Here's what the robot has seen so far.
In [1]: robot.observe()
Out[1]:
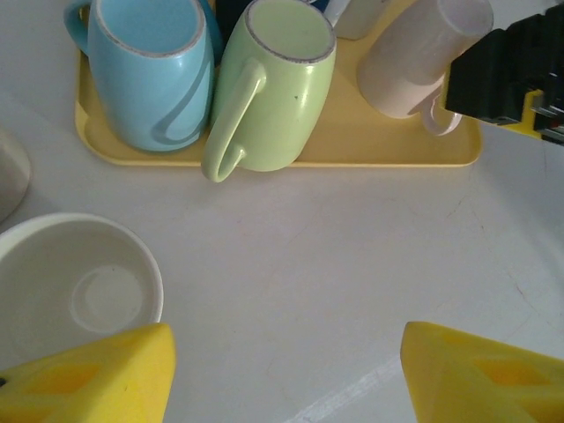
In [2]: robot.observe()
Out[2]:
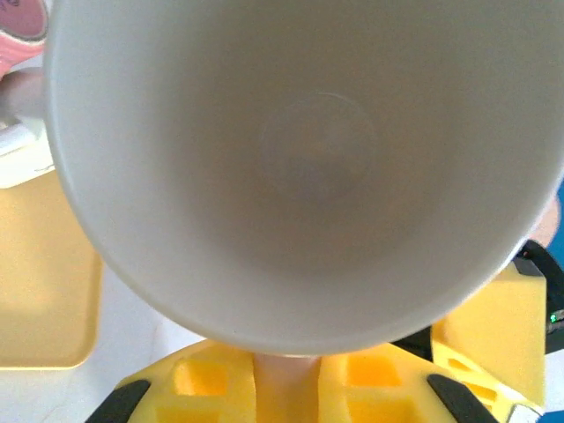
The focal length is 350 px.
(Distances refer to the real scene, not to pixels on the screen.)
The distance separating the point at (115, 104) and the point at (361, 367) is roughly 3 inches.
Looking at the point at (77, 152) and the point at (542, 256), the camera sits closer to the point at (77, 152).
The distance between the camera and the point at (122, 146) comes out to 3 inches.
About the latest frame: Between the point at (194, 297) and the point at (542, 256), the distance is 9 inches.
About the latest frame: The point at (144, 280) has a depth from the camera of 2 inches.
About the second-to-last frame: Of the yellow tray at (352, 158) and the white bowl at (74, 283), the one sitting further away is the yellow tray.
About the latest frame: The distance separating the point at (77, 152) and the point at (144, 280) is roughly 1 inch.
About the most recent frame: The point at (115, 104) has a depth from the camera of 3 inches.
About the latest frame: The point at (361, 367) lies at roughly 3 inches from the camera.
